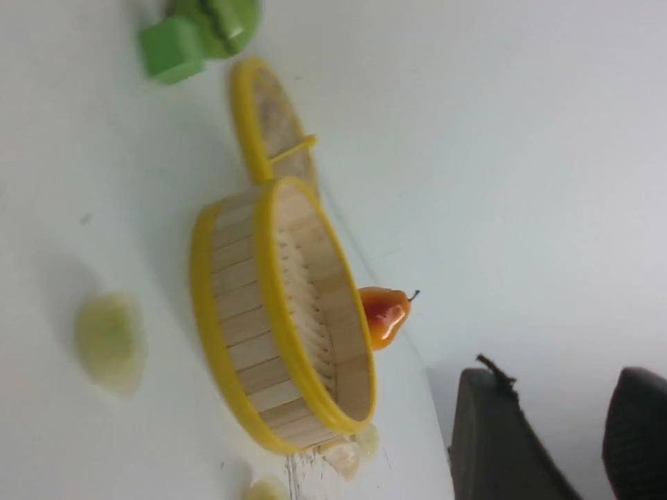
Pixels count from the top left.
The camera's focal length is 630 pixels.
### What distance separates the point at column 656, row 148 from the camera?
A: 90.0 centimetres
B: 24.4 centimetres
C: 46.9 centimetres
A

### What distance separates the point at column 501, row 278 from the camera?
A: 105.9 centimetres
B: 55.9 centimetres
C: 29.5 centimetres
A

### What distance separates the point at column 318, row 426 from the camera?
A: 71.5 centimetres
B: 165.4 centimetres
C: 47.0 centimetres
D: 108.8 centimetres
C

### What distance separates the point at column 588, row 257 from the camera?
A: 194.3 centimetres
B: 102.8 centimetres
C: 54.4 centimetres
B

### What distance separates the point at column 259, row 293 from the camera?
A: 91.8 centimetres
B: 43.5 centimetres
B

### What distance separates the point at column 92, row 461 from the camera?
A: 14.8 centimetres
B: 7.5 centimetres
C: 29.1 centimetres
C

